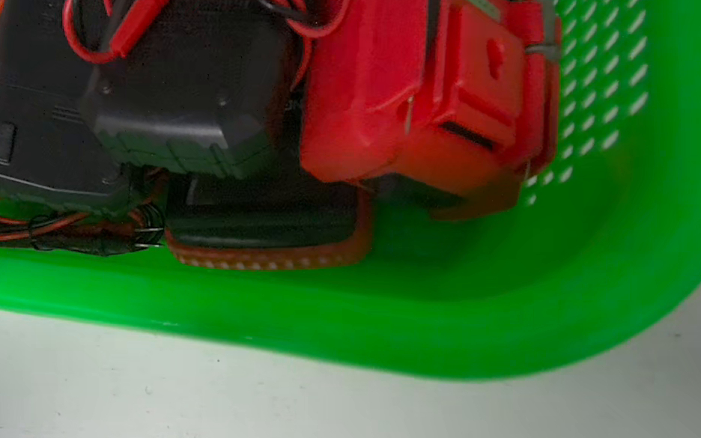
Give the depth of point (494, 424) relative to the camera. About 0.207 m
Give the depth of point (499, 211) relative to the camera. About 0.204 m
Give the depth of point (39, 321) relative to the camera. About 0.233 m
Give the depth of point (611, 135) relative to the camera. About 0.163 m
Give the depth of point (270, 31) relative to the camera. About 0.158 m
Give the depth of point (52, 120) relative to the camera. About 0.171 m
